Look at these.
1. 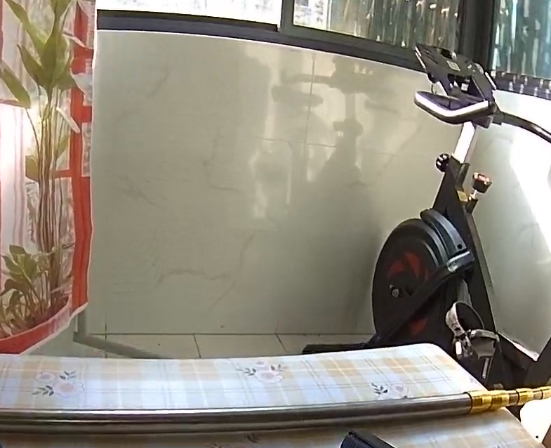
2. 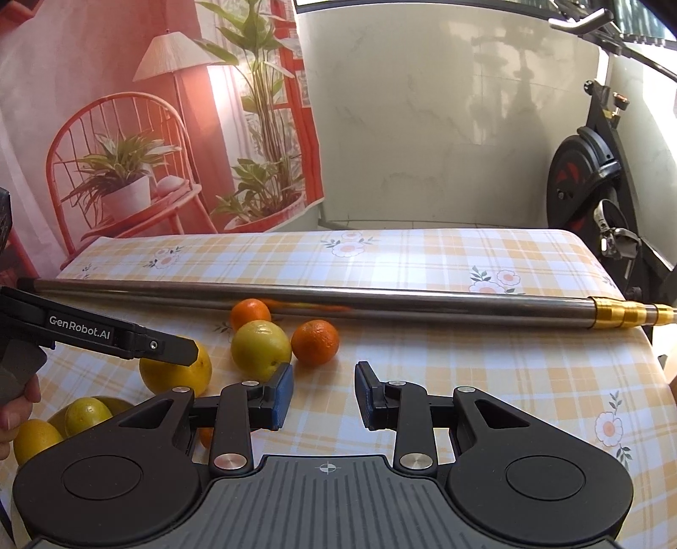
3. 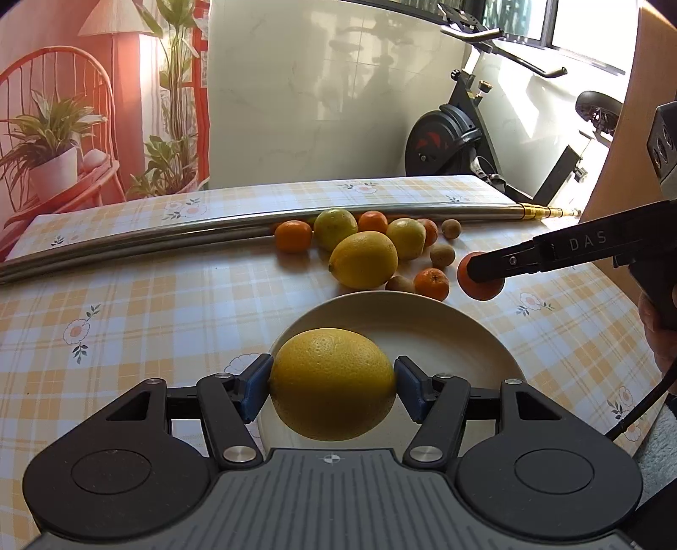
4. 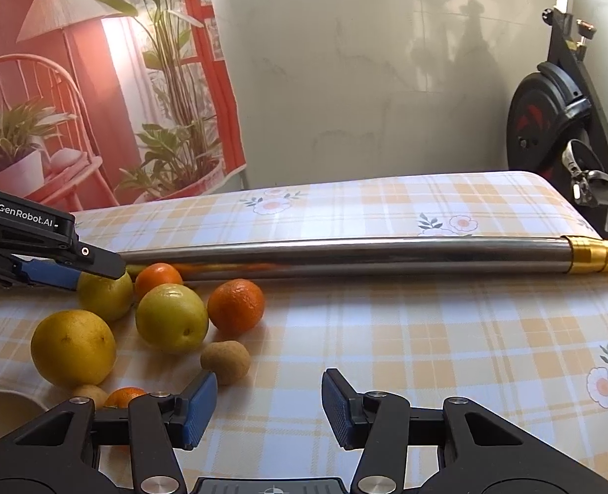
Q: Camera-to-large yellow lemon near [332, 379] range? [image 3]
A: Roughly 0.12 metres from the viewpoint.
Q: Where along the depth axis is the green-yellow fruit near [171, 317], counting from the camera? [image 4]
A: 0.21 metres from the camera.
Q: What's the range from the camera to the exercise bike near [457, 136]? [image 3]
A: Somewhere near 1.12 metres.
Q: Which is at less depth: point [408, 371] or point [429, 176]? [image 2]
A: I'd say point [408, 371].
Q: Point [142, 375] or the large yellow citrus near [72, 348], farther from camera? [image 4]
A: Farther: point [142, 375]
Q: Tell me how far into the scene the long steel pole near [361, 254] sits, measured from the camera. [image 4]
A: The camera is 0.26 metres from the long steel pole near [361, 254].
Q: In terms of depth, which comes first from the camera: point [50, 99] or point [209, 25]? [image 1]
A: Point [50, 99], I think.
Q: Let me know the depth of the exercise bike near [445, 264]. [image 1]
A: It's roughly 1.36 metres from the lens.
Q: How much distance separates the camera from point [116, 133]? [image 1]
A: It's about 1.47 metres away.
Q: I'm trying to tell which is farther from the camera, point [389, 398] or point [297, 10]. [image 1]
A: It would be point [297, 10].
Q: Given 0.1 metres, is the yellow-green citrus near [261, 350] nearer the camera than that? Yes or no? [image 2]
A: No
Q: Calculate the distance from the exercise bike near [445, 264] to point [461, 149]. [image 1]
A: Just about 0.32 metres.
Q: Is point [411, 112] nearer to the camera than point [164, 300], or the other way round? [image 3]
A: That's point [164, 300].
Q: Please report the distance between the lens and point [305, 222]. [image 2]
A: About 1.24 metres.
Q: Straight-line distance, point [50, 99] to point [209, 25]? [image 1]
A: Roughly 0.62 metres in a straight line.
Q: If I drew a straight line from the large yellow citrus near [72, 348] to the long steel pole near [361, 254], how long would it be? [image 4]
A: I'd say 0.20 metres.
